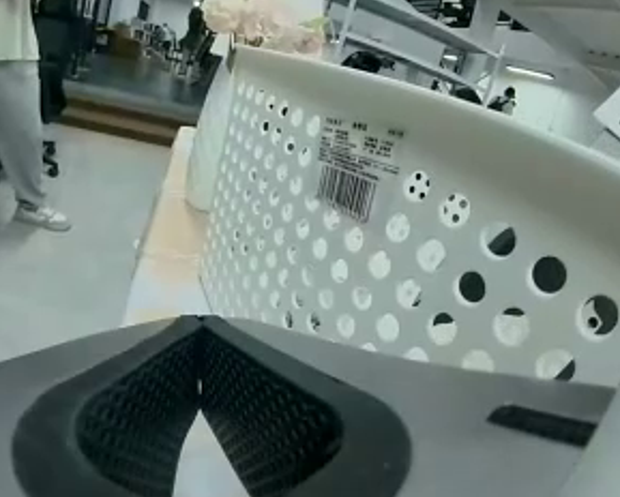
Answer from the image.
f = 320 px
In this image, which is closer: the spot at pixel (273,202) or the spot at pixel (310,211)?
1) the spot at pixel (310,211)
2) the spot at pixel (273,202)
1
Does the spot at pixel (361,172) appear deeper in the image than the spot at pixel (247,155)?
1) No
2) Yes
1
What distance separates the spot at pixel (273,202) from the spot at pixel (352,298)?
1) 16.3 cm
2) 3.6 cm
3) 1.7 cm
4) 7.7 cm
4
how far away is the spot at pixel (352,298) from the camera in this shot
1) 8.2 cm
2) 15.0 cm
2
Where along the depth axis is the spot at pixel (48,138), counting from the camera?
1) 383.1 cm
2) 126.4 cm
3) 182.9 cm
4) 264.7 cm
3
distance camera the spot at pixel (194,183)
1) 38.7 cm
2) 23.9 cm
1
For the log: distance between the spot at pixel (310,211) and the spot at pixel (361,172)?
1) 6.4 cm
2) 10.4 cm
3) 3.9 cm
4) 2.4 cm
3
